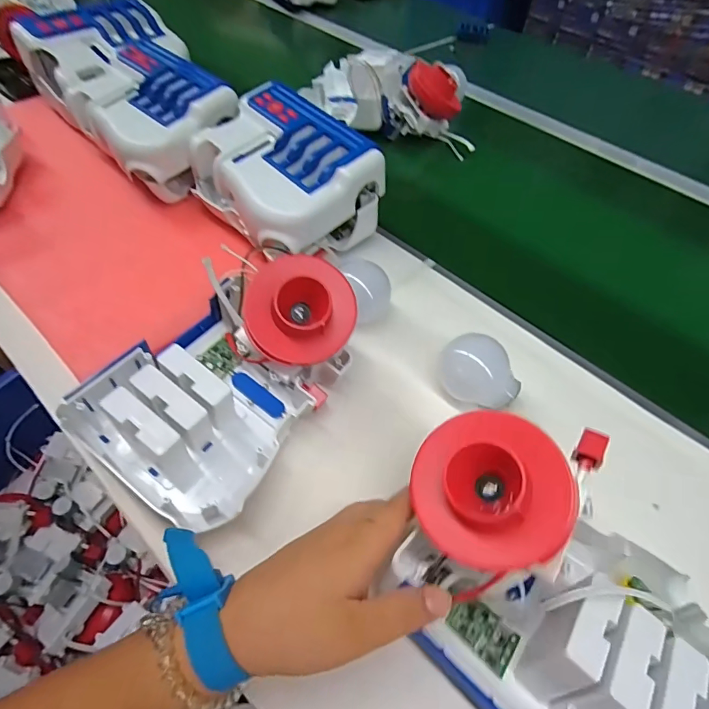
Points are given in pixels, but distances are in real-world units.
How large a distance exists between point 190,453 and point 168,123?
13.82 inches

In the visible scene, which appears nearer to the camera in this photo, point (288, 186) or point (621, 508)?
point (621, 508)

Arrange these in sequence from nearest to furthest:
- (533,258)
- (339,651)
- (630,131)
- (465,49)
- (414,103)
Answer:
(339,651) < (533,258) < (414,103) < (465,49) < (630,131)

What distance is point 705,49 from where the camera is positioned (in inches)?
59.57

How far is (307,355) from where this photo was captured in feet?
1.103

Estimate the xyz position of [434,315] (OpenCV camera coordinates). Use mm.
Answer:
(84, -42, 450)

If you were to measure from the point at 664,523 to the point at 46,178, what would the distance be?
2.375 feet

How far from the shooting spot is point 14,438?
579mm

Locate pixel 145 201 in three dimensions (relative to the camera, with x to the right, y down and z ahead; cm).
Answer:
(-24.8, -18.1, 50.4)

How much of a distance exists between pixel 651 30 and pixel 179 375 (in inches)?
85.38

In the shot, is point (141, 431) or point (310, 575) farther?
point (141, 431)

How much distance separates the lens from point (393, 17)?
1.161 meters

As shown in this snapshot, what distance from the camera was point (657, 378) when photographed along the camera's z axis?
56.9 centimetres

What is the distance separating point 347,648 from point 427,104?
649 mm

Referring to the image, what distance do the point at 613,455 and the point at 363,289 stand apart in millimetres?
265

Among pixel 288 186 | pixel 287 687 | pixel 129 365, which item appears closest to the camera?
pixel 287 687

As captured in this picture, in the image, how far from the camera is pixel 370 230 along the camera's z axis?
472mm

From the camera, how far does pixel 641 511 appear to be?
34.6 centimetres

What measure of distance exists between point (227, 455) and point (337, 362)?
0.115m

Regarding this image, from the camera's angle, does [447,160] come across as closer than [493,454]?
No

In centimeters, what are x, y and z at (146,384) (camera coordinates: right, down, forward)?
(-14.8, 2.1, 30.3)

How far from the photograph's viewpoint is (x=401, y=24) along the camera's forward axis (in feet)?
3.871

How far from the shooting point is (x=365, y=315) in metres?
0.409
